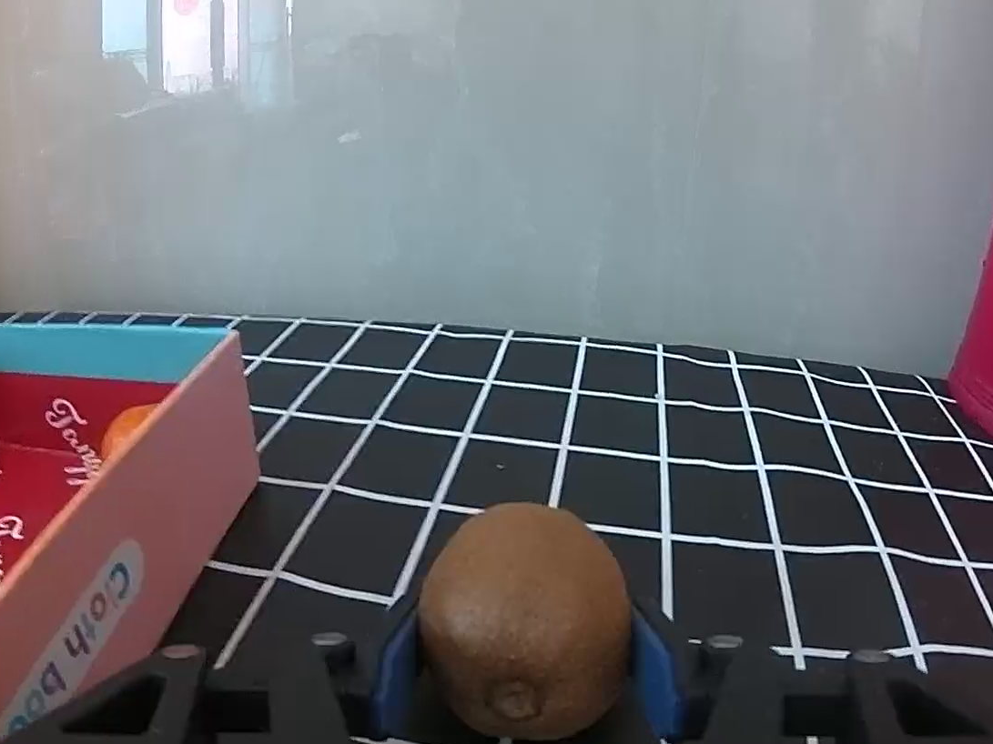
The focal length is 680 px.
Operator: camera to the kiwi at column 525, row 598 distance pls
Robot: about 0.123 m
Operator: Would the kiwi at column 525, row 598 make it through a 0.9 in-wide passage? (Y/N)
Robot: N
